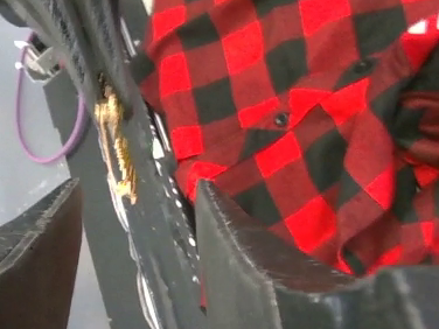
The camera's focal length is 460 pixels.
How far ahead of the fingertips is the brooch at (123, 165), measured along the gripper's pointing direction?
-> 6 mm.
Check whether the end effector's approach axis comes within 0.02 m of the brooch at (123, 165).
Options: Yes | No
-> Yes
